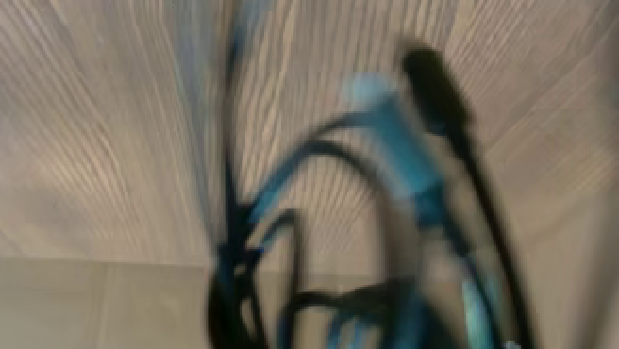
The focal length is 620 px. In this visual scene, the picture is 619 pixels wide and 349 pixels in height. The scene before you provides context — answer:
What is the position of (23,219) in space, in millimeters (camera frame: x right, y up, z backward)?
(-387, -61, -822)

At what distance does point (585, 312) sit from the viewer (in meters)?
0.74

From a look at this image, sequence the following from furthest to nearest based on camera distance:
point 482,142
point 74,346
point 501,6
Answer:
point 74,346 → point 482,142 → point 501,6

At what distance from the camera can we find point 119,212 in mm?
784

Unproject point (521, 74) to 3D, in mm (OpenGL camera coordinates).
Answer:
(168, 79, -488)

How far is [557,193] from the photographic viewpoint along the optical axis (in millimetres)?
706

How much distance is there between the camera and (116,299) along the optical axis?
0.99 m

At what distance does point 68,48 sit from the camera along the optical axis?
1.518 feet

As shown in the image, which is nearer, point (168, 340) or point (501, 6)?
point (501, 6)

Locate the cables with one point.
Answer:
(342,323)

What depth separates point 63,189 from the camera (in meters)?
0.72

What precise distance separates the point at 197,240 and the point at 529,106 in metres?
0.52

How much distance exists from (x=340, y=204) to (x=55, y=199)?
35.0cm

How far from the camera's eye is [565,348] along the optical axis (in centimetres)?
77.7

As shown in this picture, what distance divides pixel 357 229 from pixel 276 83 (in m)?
0.36

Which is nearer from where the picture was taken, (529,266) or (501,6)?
(501,6)

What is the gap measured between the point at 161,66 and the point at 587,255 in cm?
54.7

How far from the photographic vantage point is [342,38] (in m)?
0.45
